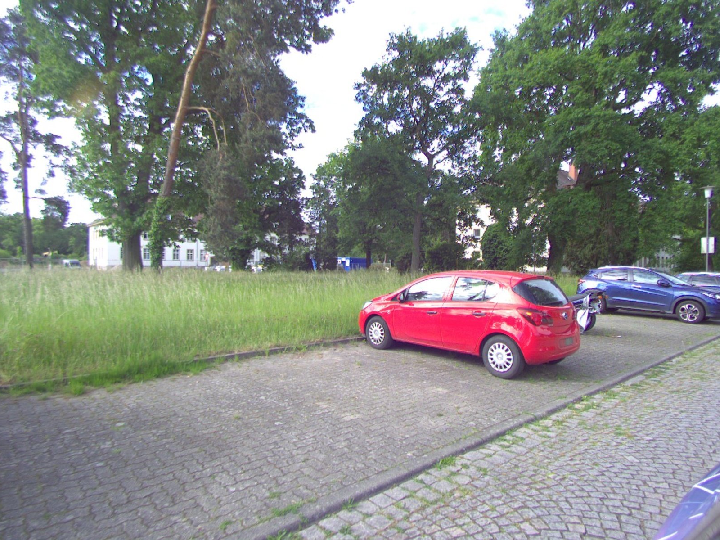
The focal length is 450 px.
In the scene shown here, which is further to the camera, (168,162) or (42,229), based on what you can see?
(42,229)

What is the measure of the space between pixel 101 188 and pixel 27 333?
76.7ft

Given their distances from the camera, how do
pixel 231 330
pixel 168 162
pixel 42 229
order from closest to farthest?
pixel 231 330 < pixel 168 162 < pixel 42 229

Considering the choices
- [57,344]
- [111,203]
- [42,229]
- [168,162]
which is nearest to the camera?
[57,344]

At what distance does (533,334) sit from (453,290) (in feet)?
4.74

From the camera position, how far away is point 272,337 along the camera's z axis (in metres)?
7.96

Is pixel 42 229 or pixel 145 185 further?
pixel 42 229

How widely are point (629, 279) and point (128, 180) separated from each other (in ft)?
79.0

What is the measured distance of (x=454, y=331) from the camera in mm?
7027

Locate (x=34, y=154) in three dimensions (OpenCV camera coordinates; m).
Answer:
(-27.29, -9.34, 36.70)

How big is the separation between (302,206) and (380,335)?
49109mm

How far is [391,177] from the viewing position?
26228 mm

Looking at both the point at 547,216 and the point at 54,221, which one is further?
the point at 54,221

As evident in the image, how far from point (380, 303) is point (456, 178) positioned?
23.0 m

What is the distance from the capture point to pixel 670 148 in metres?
29.6

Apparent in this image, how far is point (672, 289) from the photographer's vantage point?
1363 cm

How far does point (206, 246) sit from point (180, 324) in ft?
54.4

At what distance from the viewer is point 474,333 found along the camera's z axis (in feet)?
22.2

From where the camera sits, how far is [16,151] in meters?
37.3

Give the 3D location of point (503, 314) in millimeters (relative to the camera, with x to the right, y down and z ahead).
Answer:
(2049, 613, 6443)

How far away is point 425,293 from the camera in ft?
26.0

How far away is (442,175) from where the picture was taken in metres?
30.5

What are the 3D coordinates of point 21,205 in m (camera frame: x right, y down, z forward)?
(-27.38, -5.03, 35.43)
